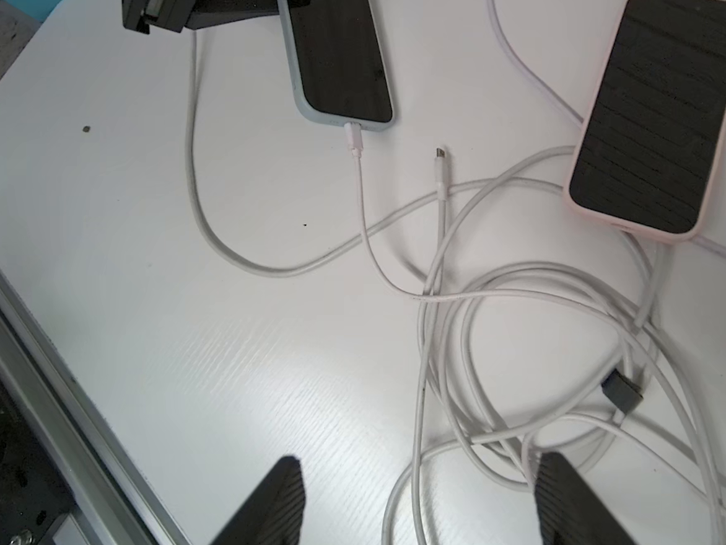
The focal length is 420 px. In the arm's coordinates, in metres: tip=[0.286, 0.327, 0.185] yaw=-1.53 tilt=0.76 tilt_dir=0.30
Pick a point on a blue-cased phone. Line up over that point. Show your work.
Blue-cased phone: at (342, 41)
Going straight down, the gripper lands at: (490, 408)
Gap right in the picture ≈ -0.095 m
Gap up in the picture ≈ 0.235 m
Picture right, in the arm's axes = (cos(yaw), sin(yaw)) = (cos(-1.53), sin(-1.53)) = (0.041, -0.999)
Picture up, in the arm's axes = (-sin(yaw), cos(yaw)) = (0.999, 0.041)
Move = gap right × picture right + gap up × picture up = -0.095 × (0.041, -0.999) + 0.235 × (0.999, 0.041) = (0.231, 0.105) m
New position = tip + move = (0.286, 0.327) + (0.231, 0.105) = (0.517, 0.432) m
Distance to move = √(0.231² + 0.105²) = 0.254 m
Already lined up (within 0.02 m)? 0.254 ≥ 0.02, so no
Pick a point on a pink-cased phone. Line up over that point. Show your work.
Pink-cased phone: at (661, 115)
Going straight down, the gripper lands at: (490, 408)
Gap right in the picture ≈ 0.112 m
Gap up in the picture ≈ 0.163 m
Picture right, in the arm's axes = (cos(yaw), sin(yaw)) = (cos(-1.53), sin(-1.53)) = (0.041, -0.999)
Picture up, in the arm's axes = (-sin(yaw), cos(yaw)) = (0.999, 0.041)
Move = gap right × picture right + gap up × picture up = 0.112 × (0.041, -0.999) + 0.163 × (0.999, 0.041) = (0.167, -0.105) m
New position = tip + move = (0.286, 0.327) + (0.167, -0.105) = (0.453, 0.222) m
Distance to move = √(0.167² + (-0.105)²) = 0.197 m
Already lined up (within 0.02 m)? 0.197 ≥ 0.02, so no
